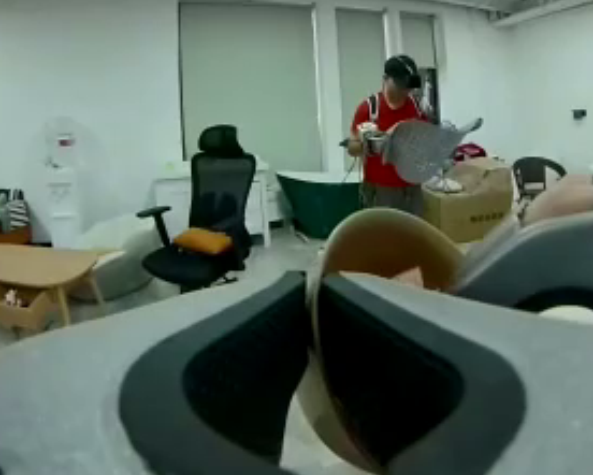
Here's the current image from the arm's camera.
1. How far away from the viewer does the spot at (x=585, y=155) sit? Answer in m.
The spot at (x=585, y=155) sits about 3.416 m away.
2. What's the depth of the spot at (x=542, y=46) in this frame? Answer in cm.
About 333.3 cm.
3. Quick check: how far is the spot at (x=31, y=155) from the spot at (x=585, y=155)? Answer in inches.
That's roughly 255.4 in.
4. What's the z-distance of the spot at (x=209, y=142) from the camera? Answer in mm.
2039 mm, roughly.
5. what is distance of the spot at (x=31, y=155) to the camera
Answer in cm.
Maybe 262.0 cm.
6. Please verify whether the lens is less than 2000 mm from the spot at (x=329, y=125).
no
